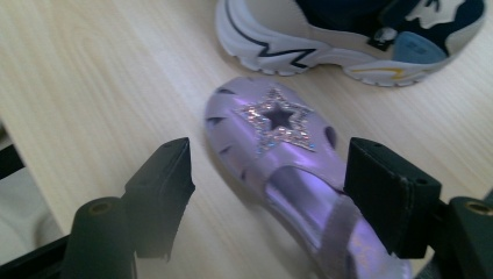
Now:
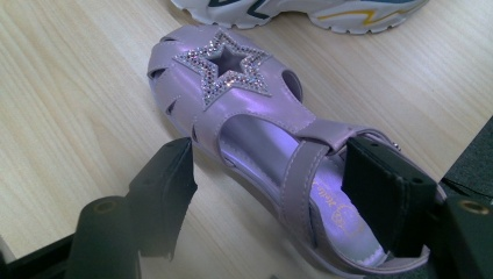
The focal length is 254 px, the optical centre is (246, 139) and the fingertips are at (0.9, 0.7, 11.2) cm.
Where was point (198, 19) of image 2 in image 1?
[246, 65]
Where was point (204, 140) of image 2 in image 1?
[251, 181]
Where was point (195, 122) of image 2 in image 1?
[247, 167]
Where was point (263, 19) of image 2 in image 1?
[302, 68]
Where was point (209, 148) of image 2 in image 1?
[255, 188]
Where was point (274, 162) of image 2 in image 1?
[313, 208]
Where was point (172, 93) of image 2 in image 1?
[228, 139]
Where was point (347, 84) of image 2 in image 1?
[373, 132]
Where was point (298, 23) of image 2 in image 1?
[332, 73]
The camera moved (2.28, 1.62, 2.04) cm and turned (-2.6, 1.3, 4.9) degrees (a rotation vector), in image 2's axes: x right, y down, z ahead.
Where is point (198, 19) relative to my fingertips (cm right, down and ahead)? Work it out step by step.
Same point in image 1: (246, 65)
Lens distortion: small
Without the rotation = (246, 65) rotated by (2.6, -1.3, -4.9) degrees = (233, 53)
Disparity in x = 233 - 198 = 35 px
Pixels from centre = 233 - 246 = -13 px
Depth = (focal length · move right - pixels from centre · move ahead) / disparity = (254 · 2.28 - (-13) · 2.04) / 35 = (579.12 - (-26.52)) / 35 = 605.64 / 35 = 17.3 cm
Right of the camera = (x - centre x) · depth / focal length = (198 - 246) · 17.3 / 254 = -3.3 cm
Down from the camera = (y - centre y) · depth / focal length = (19 - 139) · 17.3 / 254 = -8.2 cm
From the fingertips = (right, down, depth) - fingertips = (-3.3, -8.2, 17.3) - (0.9, 0.7, 11.2) = (-4.2, -8.9, 6.1) cm
Would the fingertips close on that exact spot? no
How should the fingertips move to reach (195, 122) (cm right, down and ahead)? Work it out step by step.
Same point in image 1: (247, 167)
Lens distortion: small
Without the rotation = (247, 167) rotated by (2.6, -1.3, -4.9) degrees = (243, 155)
Disparity in x = 243 - 195 = 48 px
Pixels from centre = 243 - 246 = -3 px
Depth = (focal length · move right - pixels from centre · move ahead) / disparity = (254 · 2.28 - (-3) · 2.04) / 48 = (579.12 - (-6.12)) / 48 = 585.24 / 48 = 12.2 cm
Right of the camera = (x - centre x) · depth / focal length = (195 - 246) · 12.2 / 254 = -2.4 cm
Down from the camera = (y - centre y) · depth / focal length = (122 - 139) · 12.2 / 254 = -0.8 cm
From the fingertips = (right, down, depth) - fingertips = (-2.4, -0.8, 12.2) - (0.9, 0.7, 11.2) = (-3.3, -1.5, 1.0) cm
Would the fingertips close on that exact spot? maybe
